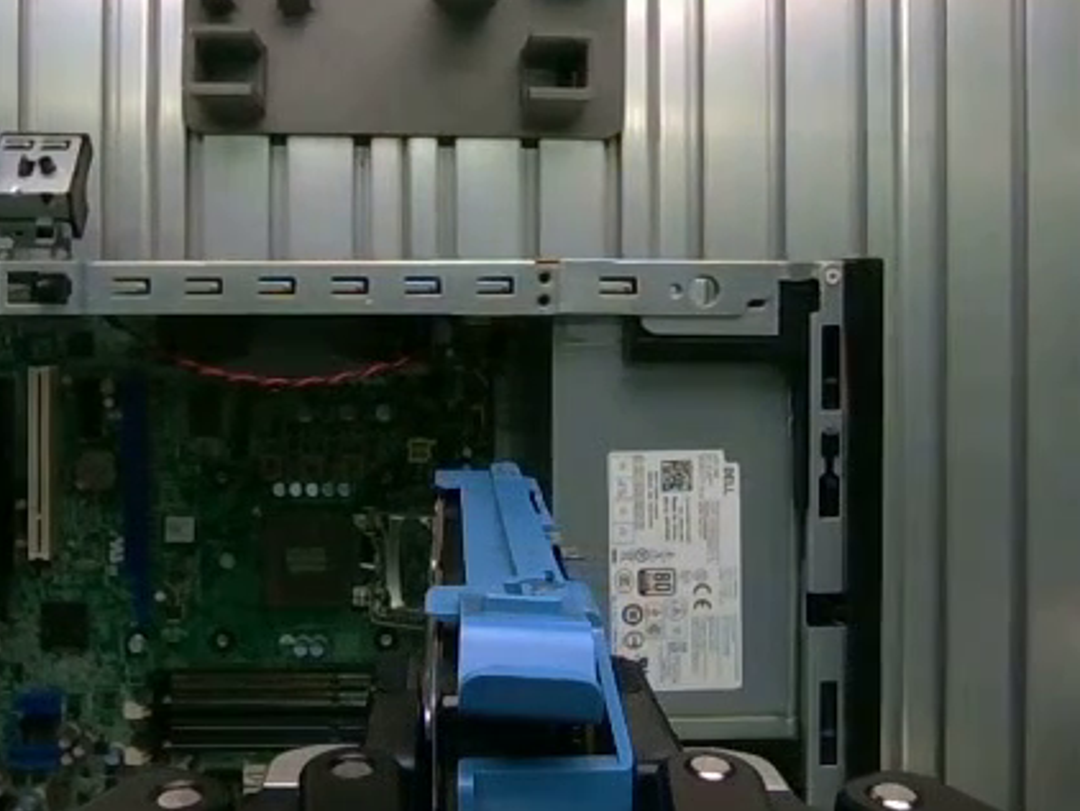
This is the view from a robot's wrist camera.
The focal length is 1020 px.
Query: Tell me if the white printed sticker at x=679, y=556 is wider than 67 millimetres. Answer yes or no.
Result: No
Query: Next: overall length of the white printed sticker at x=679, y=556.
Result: 76 millimetres
